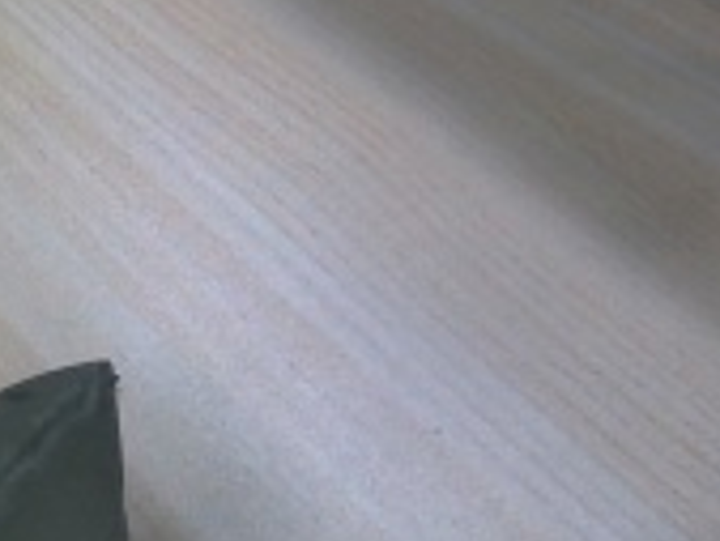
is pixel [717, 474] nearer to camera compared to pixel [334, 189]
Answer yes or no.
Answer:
yes
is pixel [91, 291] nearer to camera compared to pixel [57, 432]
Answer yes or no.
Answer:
no
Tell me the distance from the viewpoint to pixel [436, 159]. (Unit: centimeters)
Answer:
It's roughly 13.1 cm from the lens.
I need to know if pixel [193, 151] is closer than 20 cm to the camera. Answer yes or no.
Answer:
yes
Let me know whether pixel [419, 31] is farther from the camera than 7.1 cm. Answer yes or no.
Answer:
yes
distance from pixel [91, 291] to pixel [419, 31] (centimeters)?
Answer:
Estimated: 6.4 cm.
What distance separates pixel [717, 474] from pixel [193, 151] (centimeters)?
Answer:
~8.2 cm
